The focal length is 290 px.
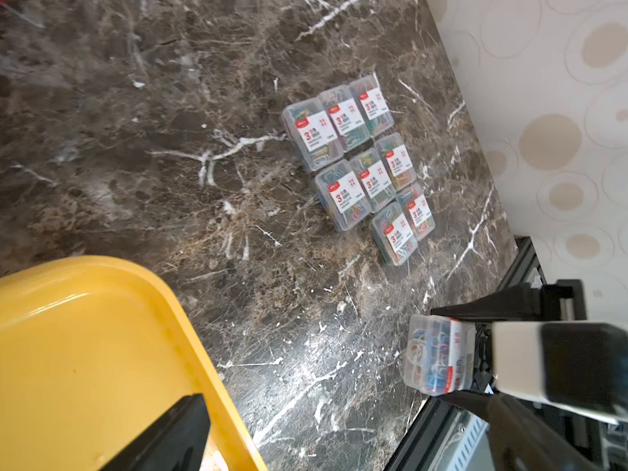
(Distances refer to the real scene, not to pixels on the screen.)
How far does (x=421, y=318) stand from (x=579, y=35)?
57.4cm

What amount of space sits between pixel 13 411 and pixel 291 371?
0.646 ft

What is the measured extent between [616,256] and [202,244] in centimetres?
76.3

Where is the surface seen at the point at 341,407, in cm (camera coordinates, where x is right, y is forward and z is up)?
(3.2, 32.8, -18.5)

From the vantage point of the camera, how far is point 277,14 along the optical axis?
36.4cm

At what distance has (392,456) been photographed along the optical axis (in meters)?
0.36

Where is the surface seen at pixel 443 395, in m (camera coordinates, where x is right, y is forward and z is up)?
(0.100, 0.212, -0.116)

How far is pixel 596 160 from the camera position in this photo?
49.4 centimetres

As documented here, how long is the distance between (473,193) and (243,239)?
45.3cm

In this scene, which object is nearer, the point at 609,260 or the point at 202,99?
the point at 202,99

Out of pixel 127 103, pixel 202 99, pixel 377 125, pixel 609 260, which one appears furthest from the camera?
pixel 609 260

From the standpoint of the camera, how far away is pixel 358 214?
1.162 feet

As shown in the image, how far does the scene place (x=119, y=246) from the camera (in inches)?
9.86

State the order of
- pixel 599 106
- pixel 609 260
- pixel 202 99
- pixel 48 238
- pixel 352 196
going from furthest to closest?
pixel 609 260
pixel 599 106
pixel 352 196
pixel 202 99
pixel 48 238

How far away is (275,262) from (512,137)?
0.58 metres

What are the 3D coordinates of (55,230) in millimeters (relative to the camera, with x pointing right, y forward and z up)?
(-185, 234, 3)

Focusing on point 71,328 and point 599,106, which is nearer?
point 71,328

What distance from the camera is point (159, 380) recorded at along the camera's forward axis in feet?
0.80

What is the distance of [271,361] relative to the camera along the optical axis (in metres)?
0.30

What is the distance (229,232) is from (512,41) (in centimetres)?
61.0

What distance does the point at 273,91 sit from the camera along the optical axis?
1.131 ft

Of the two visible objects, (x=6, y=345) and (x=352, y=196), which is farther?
(x=352, y=196)

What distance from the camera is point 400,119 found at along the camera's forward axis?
1.497 ft
